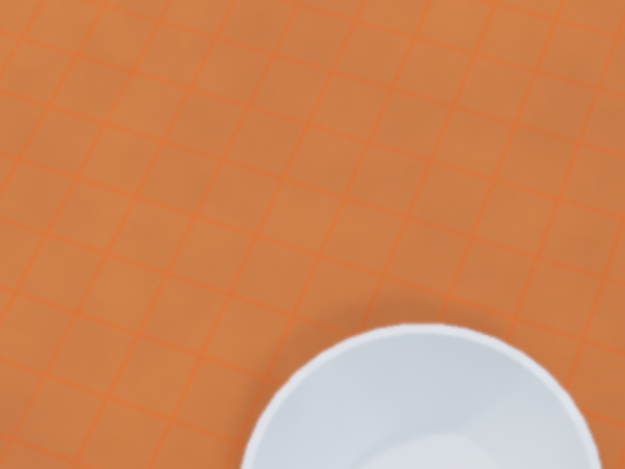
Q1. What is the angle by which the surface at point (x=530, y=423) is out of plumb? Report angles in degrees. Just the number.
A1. 38

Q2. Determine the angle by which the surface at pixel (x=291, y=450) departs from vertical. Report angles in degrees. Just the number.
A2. 35

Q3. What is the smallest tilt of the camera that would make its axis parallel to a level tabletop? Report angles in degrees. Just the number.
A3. 62

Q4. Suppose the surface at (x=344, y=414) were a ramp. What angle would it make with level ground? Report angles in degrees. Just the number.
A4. 47

